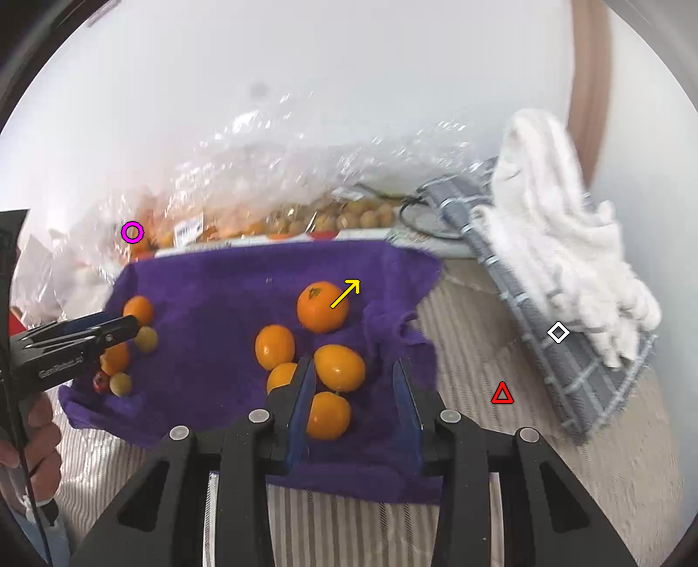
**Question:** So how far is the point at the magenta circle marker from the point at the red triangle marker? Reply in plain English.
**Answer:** Somewhere around 48.1cm.

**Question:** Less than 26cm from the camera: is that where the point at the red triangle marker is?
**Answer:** yes

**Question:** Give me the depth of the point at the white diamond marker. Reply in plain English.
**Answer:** Looks like 17.3cm.

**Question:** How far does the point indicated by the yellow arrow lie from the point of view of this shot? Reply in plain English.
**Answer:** Depth: 25.2cm.

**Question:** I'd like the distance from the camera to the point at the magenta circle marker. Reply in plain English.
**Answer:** Its depth is about 28.2cm.

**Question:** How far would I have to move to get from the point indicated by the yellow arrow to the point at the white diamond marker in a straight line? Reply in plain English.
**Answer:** 18.8cm

